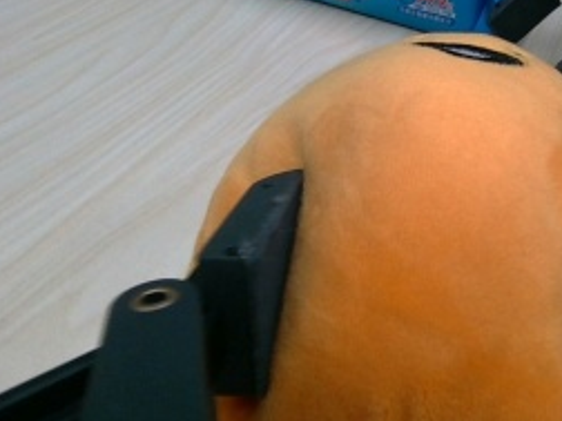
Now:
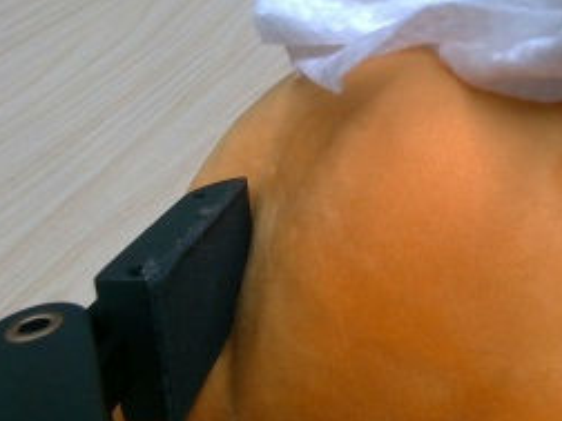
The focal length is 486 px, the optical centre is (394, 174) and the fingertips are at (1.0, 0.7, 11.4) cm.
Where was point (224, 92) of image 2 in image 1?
[239, 107]
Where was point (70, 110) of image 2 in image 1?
[91, 118]
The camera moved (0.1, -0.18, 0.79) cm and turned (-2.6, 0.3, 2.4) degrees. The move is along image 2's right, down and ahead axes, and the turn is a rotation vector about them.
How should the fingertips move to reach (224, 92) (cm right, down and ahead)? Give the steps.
Same point in image 1: (239, 107)
Lens distortion: small
Without the rotation = (239, 107) rotated by (2.6, -0.3, -2.4) degrees = (232, 91)
Shift in x = 232 - 224 = 8 px, too small to triangulate
Estimated depth ≈ 24.5 cm
Right of the camera = (x - centre x) * depth / focal length = (224 - 394) * 24.5 / 486 = -8.6 cm
Down from the camera = (y - centre y) * depth / focal length = (92 - 174) * 24.5 / 486 = -4.1 cm
Offset = (right, down, depth) - fingertips = (-8.6, -4.1, 24.5) - (1.0, 0.7, 11.4) = (-9.6, -4.8, 13.1) cm
Is that point where the fingertips would close? no
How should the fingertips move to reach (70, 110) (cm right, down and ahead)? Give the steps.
Same point in image 1: (91, 118)
Lens distortion: small
Without the rotation = (91, 118) rotated by (2.6, -0.3, -2.4) degrees = (83, 108)
Shift in x = 83 - 70 = 13 px
Pixels from centre = 83 - 394 = -311 px
Depth = (focal length * move right - pixels from centre * move ahead) / shift = (486 * 0.1 - (-311) * 0.79) / 13 = (48.6 - (-245.69)) / 13 = 294.29 / 13 = 22.6 cm
Right of the camera ≈ -15.2 cm
Down from the camera ≈ -3.0 cm
Offset = (right, down, depth) - fingertips = (-15.2, -3.0, 22.6) - (1.0, 0.7, 11.4) = (-16.2, -3.7, 11.2) cm
Is that point where the fingertips would close? no
